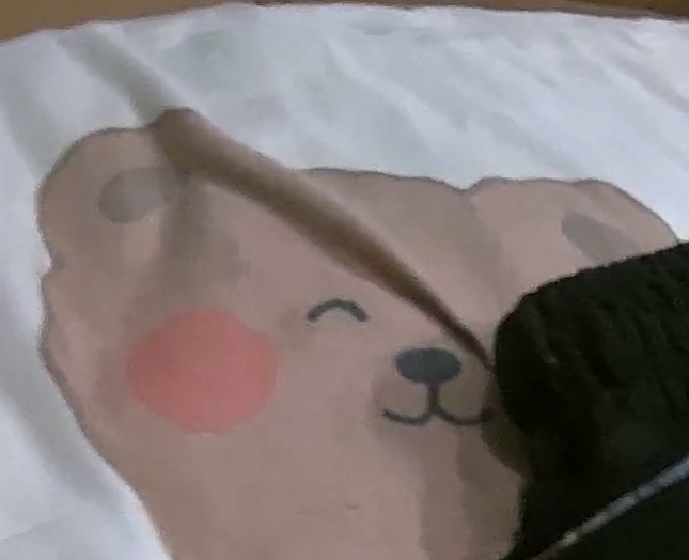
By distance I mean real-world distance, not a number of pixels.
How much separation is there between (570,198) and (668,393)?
0.106 meters

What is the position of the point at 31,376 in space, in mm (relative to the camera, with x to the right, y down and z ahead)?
(-75, 20, 180)

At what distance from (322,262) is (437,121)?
0.274 feet

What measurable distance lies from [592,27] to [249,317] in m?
0.229

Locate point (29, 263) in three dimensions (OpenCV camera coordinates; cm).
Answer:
(-8.5, -0.8, 20.5)

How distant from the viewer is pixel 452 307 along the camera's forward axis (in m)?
0.201

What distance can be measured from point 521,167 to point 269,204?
0.084 m

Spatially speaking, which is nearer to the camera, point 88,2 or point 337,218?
point 337,218

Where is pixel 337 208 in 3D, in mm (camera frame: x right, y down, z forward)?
(-2, -20, 223)

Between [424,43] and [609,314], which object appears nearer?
[609,314]

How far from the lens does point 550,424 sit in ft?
0.521

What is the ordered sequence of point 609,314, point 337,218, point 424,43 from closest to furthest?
point 609,314 → point 337,218 → point 424,43

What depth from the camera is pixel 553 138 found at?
0.879 ft

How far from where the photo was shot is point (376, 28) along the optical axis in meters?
0.313

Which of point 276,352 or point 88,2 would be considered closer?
point 276,352

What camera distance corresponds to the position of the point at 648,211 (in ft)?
0.804

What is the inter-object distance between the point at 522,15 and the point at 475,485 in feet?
0.785

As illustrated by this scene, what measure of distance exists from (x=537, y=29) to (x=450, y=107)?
8.6 centimetres

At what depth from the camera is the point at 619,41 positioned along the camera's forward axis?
1.075ft

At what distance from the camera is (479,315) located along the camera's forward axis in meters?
0.200

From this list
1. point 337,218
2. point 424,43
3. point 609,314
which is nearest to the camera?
point 609,314

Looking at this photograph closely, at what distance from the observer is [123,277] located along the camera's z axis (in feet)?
0.671

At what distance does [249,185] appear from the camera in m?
0.230
